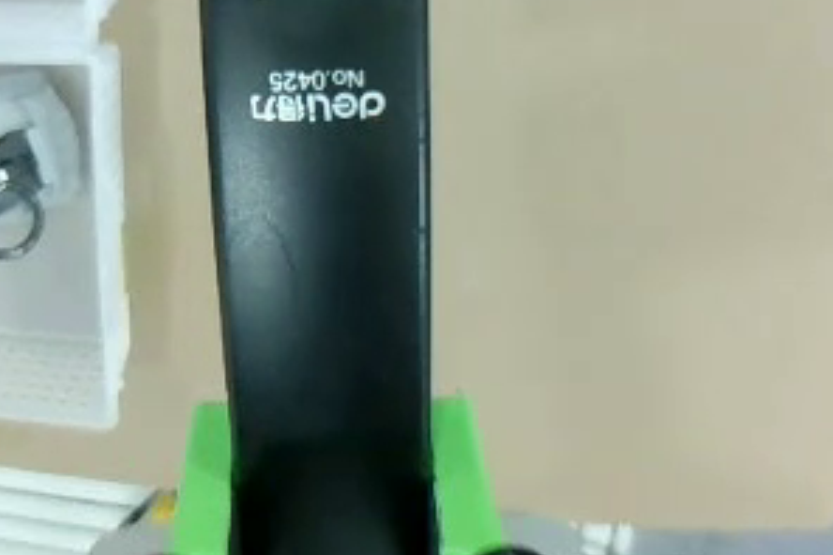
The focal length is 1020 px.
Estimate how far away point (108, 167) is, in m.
0.505
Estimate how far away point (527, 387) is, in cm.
60.5
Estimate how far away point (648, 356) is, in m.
0.592
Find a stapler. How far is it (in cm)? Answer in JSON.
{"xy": [325, 240], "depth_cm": 11.7}
